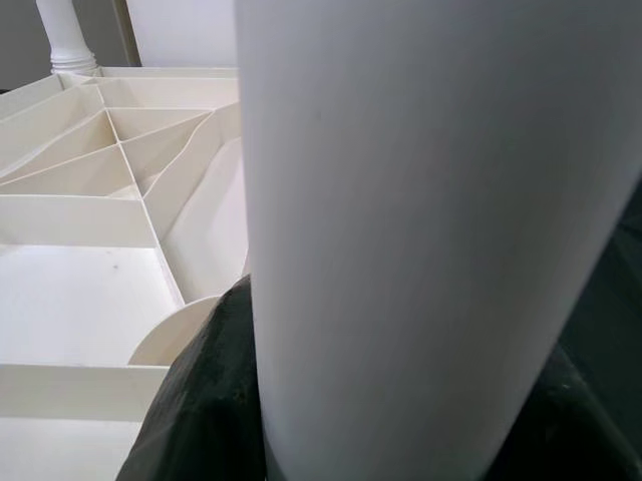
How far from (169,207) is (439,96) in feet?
0.817

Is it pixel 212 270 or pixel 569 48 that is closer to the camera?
pixel 569 48

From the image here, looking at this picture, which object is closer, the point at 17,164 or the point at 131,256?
the point at 131,256

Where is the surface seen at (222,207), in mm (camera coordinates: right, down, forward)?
(-69, -20, 284)

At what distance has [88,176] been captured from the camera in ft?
0.944

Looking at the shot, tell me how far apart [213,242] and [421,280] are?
0.684 feet

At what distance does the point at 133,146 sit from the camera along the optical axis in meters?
0.321

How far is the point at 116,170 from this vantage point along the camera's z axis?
30.0cm

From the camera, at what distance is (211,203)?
28.6cm

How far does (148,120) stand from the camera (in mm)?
389

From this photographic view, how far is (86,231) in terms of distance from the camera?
23.8 cm

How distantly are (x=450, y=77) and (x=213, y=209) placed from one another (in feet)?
0.828

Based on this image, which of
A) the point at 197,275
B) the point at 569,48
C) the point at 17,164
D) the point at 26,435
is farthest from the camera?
the point at 17,164

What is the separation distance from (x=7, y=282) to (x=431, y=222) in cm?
24.5

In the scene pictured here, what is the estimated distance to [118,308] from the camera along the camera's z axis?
197 mm

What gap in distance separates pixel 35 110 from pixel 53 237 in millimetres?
230

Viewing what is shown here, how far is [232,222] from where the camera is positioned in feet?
0.882

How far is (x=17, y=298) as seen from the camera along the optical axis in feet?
0.663

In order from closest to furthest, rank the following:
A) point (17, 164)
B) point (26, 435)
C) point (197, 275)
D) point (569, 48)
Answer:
point (569, 48) < point (26, 435) < point (197, 275) < point (17, 164)

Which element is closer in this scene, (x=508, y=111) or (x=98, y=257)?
(x=508, y=111)

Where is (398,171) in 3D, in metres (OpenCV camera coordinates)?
(0.009, -0.008, 0.048)

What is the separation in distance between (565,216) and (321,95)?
3.4 centimetres

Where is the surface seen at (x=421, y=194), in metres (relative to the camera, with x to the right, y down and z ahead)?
(0.012, -0.005, 0.048)
